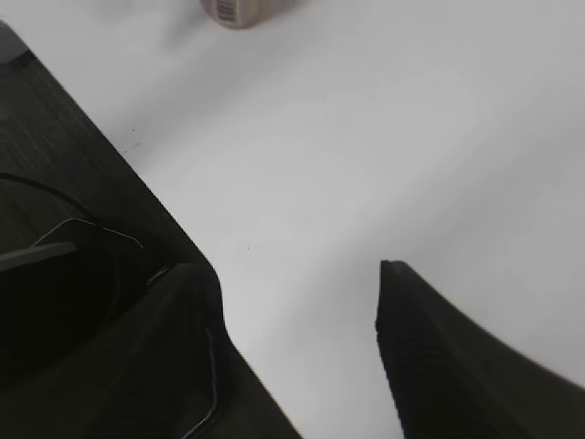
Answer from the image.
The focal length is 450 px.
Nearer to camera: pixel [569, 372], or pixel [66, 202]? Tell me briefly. Pixel [569, 372] is closer.
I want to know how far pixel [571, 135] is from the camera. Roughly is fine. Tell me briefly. Looks like 42 cm.
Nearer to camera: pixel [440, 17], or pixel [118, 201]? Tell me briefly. The closer one is pixel [440, 17].
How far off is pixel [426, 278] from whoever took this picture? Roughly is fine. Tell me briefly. 39 cm from the camera.
